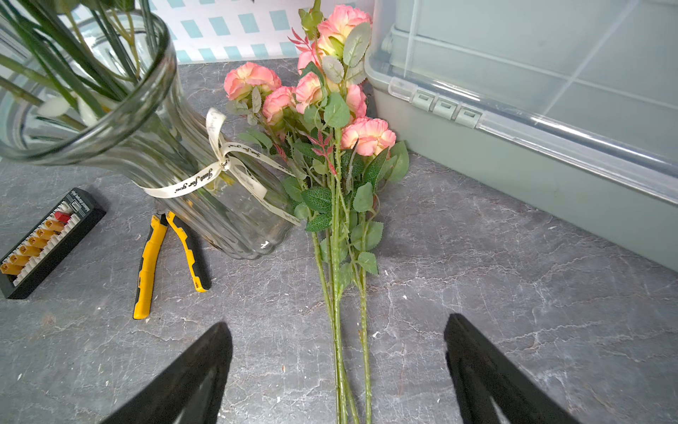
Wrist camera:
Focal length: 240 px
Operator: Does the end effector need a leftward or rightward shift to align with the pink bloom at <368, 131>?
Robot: Right.
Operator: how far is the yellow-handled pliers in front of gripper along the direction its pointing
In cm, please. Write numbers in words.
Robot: Twenty-two centimetres.
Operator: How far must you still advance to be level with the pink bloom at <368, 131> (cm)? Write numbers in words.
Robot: Twenty-one centimetres.
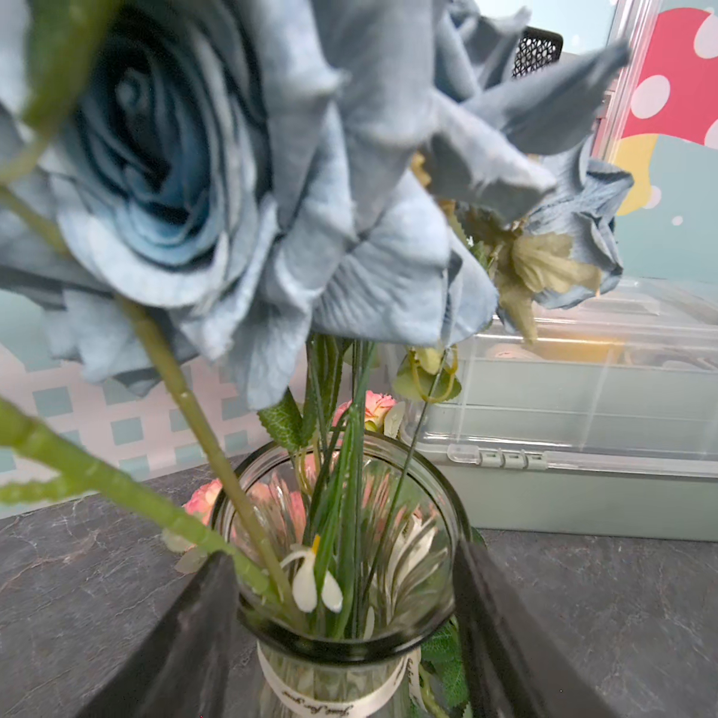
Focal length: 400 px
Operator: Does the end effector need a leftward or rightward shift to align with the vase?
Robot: Left.
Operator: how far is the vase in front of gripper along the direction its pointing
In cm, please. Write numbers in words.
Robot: Two centimetres.
